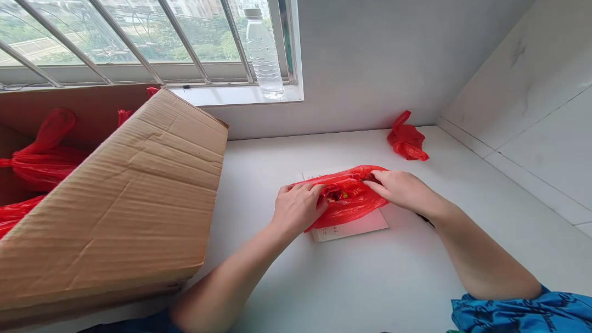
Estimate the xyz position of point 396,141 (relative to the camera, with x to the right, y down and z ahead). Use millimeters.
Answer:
(317, -103, 494)

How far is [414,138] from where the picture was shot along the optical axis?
506mm

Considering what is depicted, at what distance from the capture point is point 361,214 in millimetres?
327

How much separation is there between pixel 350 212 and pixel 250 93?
1.923ft

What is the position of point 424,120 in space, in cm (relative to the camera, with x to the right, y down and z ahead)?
(50.2, -23.7, 58.8)

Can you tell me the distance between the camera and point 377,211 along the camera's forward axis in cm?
37.5

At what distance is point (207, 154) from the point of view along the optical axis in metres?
0.357

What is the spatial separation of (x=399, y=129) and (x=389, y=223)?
387mm

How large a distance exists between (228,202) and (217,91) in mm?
475

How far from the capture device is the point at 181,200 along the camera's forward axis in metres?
0.276

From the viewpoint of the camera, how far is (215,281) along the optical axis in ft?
0.853

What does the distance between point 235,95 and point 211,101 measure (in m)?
0.090

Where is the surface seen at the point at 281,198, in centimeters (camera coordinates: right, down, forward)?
(-2.3, 7.7, 33.7)

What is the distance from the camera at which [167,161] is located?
28.6cm

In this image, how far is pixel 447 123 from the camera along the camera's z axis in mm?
548

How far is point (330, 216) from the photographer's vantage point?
333 millimetres
